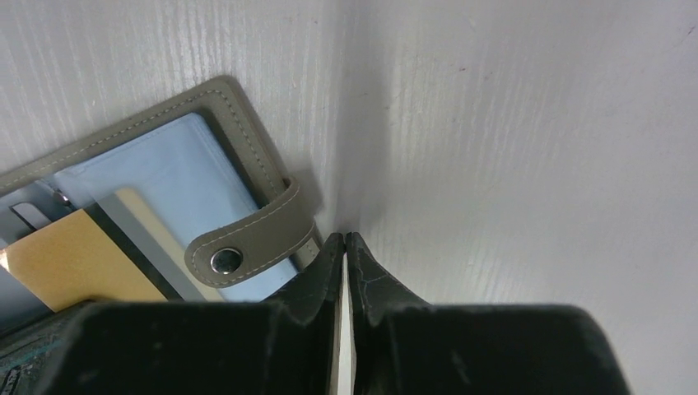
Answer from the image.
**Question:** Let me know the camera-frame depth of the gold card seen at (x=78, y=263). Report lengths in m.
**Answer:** 0.133 meters, roughly.

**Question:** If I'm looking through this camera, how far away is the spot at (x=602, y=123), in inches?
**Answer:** 5.2 inches.

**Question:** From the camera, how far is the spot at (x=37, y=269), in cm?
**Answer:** Around 12.9 centimeters.

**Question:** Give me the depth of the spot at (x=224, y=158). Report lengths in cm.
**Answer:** Its depth is about 12.9 centimeters.

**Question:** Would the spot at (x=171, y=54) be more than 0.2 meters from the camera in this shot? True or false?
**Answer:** False

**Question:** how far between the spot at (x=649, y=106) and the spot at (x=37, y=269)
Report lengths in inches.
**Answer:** Roughly 9.1 inches in a straight line.

